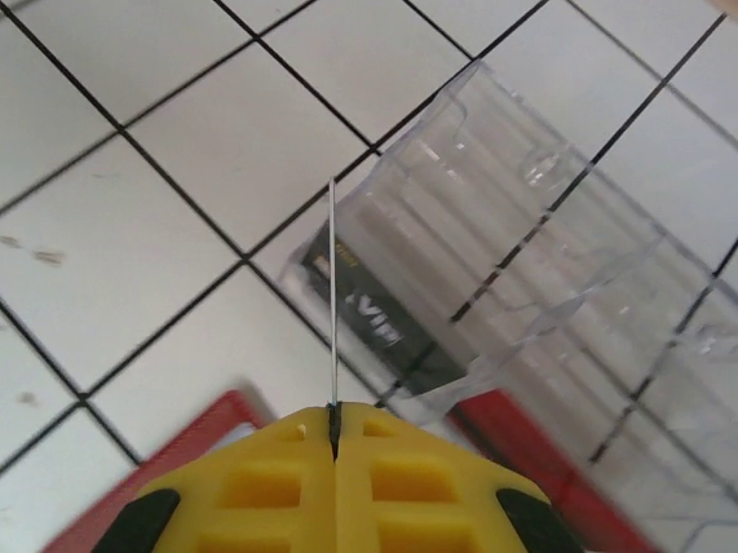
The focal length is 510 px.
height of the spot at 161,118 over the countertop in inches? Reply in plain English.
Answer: Its height is 0 inches.
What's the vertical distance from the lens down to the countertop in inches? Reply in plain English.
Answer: The camera is at 10 inches.
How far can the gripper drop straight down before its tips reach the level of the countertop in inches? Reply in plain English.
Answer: I'd estimate 6 inches.
